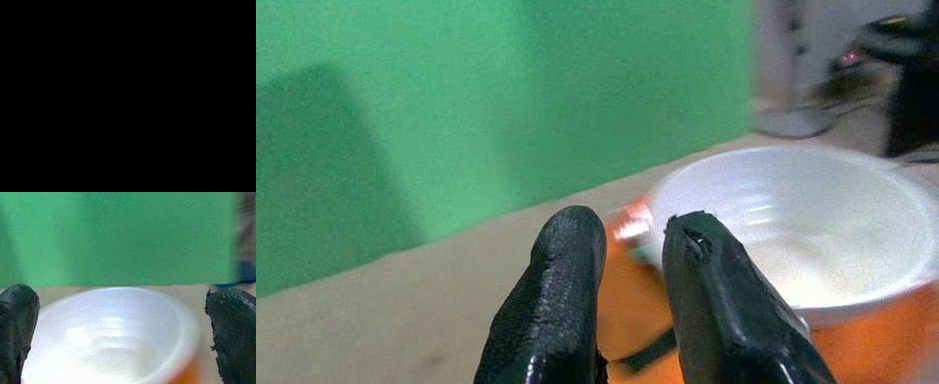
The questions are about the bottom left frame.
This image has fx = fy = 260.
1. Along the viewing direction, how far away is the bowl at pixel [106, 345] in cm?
29.0 cm
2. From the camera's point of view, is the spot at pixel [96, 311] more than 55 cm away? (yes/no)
no
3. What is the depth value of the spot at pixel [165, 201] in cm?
37.9 cm
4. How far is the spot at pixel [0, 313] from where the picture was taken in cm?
7.1 cm
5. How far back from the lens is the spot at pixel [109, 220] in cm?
41.1 cm
